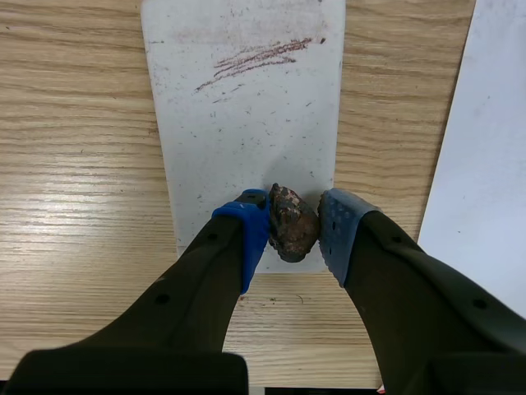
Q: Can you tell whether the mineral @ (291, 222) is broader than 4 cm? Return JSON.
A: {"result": false}
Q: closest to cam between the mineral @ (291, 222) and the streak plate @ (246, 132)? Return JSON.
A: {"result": "streak plate"}
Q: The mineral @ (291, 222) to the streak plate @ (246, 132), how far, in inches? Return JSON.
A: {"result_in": 1.7}
